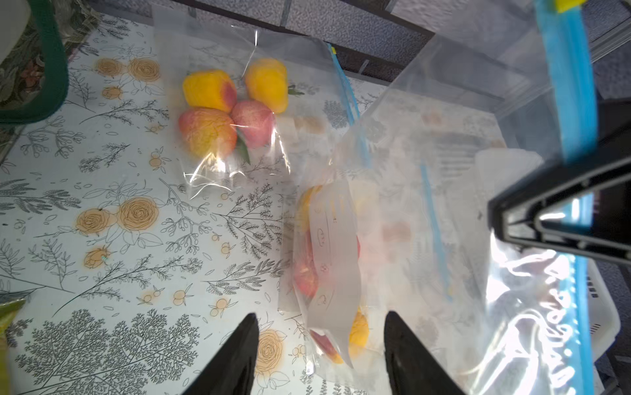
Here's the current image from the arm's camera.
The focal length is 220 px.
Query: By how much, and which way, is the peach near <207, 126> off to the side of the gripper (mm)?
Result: Left: 136 mm.
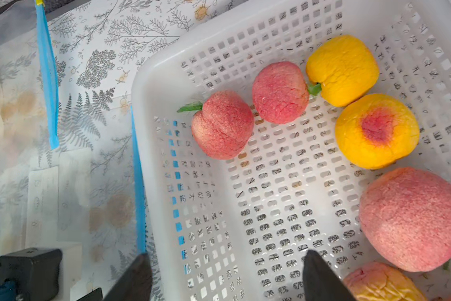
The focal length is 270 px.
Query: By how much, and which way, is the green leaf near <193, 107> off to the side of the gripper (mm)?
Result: Left: 36 mm.
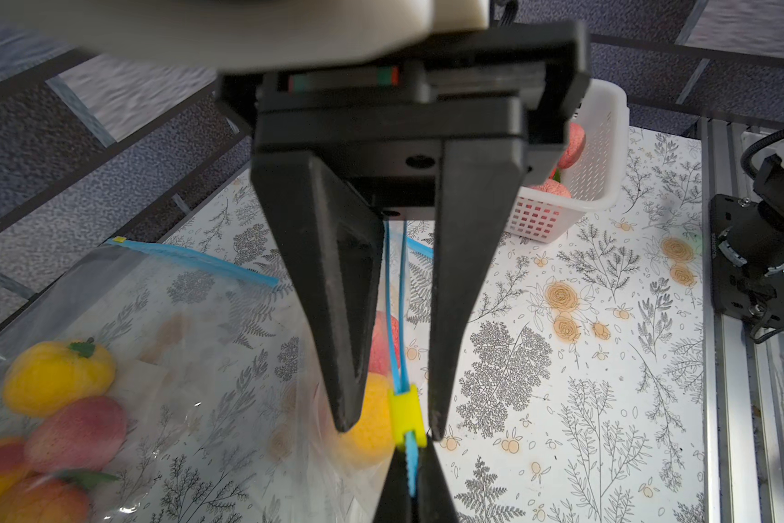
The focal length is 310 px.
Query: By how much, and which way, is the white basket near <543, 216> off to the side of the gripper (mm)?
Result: Right: 161 mm.
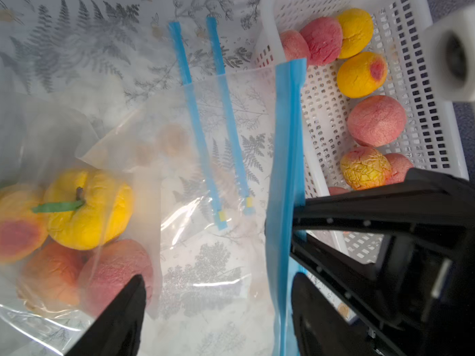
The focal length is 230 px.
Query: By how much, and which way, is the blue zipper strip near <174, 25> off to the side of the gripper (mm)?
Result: Left: 53 mm.
